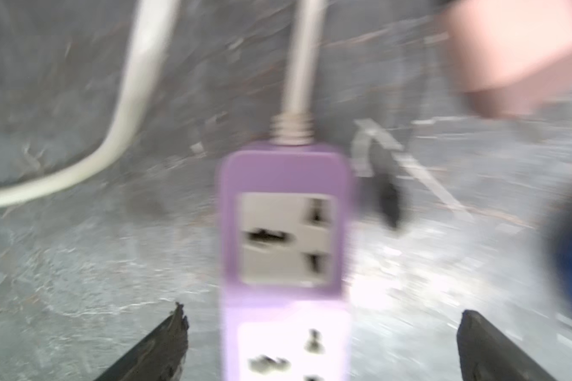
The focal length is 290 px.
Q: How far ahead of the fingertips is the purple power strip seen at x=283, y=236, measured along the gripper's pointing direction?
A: 1.0in
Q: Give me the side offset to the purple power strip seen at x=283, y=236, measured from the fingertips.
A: 0.6in left
